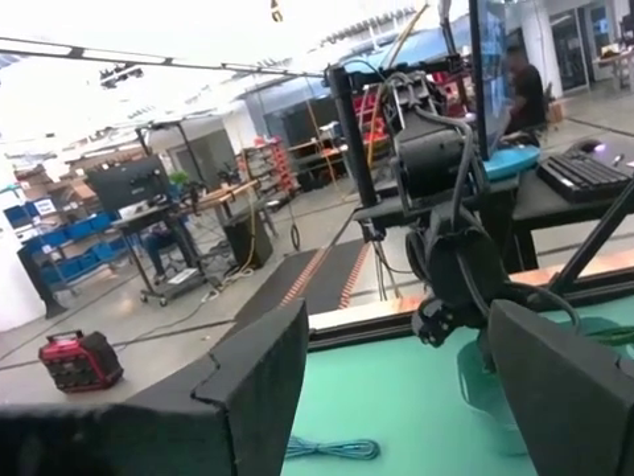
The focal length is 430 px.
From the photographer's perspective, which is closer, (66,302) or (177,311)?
(177,311)

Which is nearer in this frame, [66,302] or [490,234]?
[490,234]

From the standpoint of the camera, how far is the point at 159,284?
15.840ft

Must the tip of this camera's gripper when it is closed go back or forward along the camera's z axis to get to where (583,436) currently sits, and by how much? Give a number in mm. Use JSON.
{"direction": "back", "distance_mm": 43}

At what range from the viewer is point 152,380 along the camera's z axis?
3.026 meters

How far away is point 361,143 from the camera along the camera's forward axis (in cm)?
117.8

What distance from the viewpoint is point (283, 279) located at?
13.180 ft

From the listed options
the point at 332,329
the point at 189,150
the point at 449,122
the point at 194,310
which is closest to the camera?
the point at 449,122

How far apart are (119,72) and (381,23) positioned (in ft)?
10.357

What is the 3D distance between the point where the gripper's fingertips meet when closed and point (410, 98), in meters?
0.441

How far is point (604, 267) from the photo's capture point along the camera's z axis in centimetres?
71.9

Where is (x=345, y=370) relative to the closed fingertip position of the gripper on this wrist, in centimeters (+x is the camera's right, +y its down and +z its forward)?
(3.0, 21.5, 64.7)

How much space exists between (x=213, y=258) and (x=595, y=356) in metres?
5.018

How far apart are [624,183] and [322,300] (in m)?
2.534

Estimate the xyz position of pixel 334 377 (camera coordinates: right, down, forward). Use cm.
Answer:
(3.3, 24.4, 74.5)

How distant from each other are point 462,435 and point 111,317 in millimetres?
4809

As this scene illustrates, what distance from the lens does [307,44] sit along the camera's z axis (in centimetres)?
528.0

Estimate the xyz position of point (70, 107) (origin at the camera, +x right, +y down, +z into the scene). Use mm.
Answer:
(-2814, -1497, 5220)

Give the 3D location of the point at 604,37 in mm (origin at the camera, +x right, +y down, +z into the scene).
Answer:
(3392, -2372, 4701)

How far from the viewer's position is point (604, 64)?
4781mm

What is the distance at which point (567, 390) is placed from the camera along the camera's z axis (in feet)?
0.226

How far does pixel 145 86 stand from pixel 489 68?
518.2cm

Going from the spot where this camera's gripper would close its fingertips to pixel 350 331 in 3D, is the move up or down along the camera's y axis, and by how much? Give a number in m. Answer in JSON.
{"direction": "down", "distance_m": 0.170}

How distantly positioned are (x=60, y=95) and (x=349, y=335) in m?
5.562

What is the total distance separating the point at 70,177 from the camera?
529.3 centimetres

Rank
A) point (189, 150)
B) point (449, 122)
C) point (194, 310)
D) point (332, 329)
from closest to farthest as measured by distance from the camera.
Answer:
point (449, 122) → point (332, 329) → point (194, 310) → point (189, 150)

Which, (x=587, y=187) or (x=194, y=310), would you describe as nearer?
(x=587, y=187)
